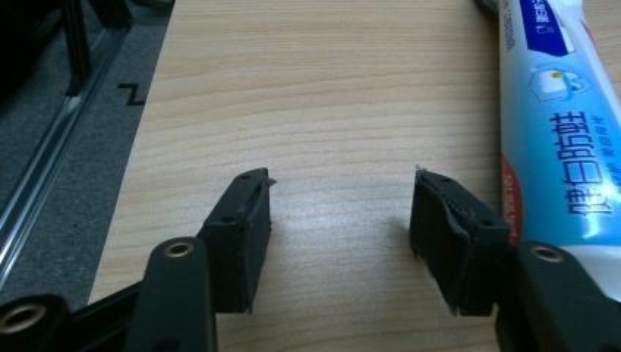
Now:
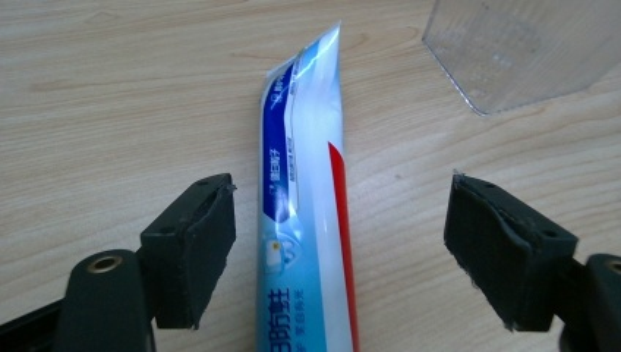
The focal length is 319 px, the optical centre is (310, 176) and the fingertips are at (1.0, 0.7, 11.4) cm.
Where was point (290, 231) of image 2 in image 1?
[572, 65]
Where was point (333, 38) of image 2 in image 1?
out of view
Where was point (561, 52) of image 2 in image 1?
out of view
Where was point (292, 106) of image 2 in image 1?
out of view
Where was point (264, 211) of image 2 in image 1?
[529, 48]
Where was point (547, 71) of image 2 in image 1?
out of view
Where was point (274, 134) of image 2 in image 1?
out of view
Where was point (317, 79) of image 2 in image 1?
out of view
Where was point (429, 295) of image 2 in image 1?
out of view
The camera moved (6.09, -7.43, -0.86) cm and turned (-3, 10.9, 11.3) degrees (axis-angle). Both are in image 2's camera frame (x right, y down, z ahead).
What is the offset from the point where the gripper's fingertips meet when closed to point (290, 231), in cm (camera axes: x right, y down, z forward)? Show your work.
Same point in image 1: (572, 65)
Lens distortion: small
Corrected for the turn = (572, 65) rotated by (3, -10.9, -11.3) degrees = (463, 21)
Disparity in y = 21 - 231 = -210 px
Pixels from centre = 21 - 176 = -155 px
Depth = (focal length * move down - pixels from centre * move ahead) / disparity = (319 * (-7.43) - (-155) * (-0.86)) / (-210) = (-2370.17 - 133.3) / (-210) = -2503.47 / (-210) = 11.9 cm
Right of the camera = (x - centre x) * depth / focal length = (290 - 310) * 11.9 / 319 = -0.7 cm
Down from the camera = (y - centre y) * depth / focal length = (231 - 176) * 11.9 / 319 = 2.1 cm
From the fingertips = (right, down, depth) - fingertips = (-0.7, 2.1, 11.9) - (1.0, 0.7, 11.4) = (-1.7, 1.4, 0.5) cm
Between the fingers? maybe
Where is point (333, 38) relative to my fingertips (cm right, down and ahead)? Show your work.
Same point in image 1: out of view, so can't triangulate
Depth: about 16.6 cm
Right of the camera = (x - centre x) * depth / focal length = (333 - 310) * 16.6 / 319 = 1.2 cm
Down from the camera = (y - centre y) * depth / focal length = (38 - 176) * 16.6 / 319 = -7.2 cm
From the fingertips = (right, down, depth) - fingertips = (1.2, -7.2, 16.6) - (1.0, 0.7, 11.4) = (0.2, -7.9, 5.2) cm
Between the fingers? no
